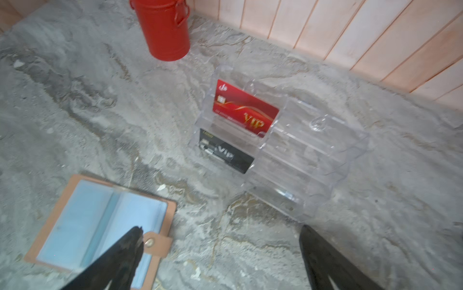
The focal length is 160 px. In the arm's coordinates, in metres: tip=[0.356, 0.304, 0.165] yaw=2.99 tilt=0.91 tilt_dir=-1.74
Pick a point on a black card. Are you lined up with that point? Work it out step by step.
Black card: pixel (227, 154)
Going straight down, the gripper lands at: (220, 230)
Offset right in the picture ~ 0.009 m
Offset up in the picture ~ 0.096 m
Picture right, in the arm's axes = (cos(yaw), sin(yaw)) = (cos(2.99), sin(2.99)) = (-0.989, 0.151)
Picture up, in the arm's axes = (-sin(yaw), cos(yaw)) = (-0.151, -0.989)
Move = offset right * picture right + offset up * picture up = 0.009 * (-0.989, 0.151) + 0.096 * (-0.151, -0.989) = (-0.023, -0.094) m
Goal = tip + move = (0.356, 0.304) + (-0.023, -0.094) = (0.333, 0.210) m
Length of the move = sqrt((-0.023)**2 + (-0.094)**2) = 0.097 m
Lined up (within 0.02 m)? 0.097 >= 0.02, so no
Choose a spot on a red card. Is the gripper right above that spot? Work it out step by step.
Red card: pixel (245, 110)
Going straight down, the gripper lands at: (220, 230)
Offset right in the picture ~ 0.032 m
Offset up in the picture ~ 0.140 m
Picture right, in the arm's axes = (cos(yaw), sin(yaw)) = (cos(2.99), sin(2.99)) = (-0.989, 0.151)
Picture up, in the arm's axes = (-sin(yaw), cos(yaw)) = (-0.151, -0.989)
Move = offset right * picture right + offset up * picture up = 0.032 * (-0.989, 0.151) + 0.140 * (-0.151, -0.989) = (-0.053, -0.134) m
Goal = tip + move = (0.356, 0.304) + (-0.053, -0.134) = (0.303, 0.170) m
Length of the move = sqrt((-0.053)**2 + (-0.134)**2) = 0.144 m
Lined up (within 0.02 m)? 0.144 >= 0.02, so no
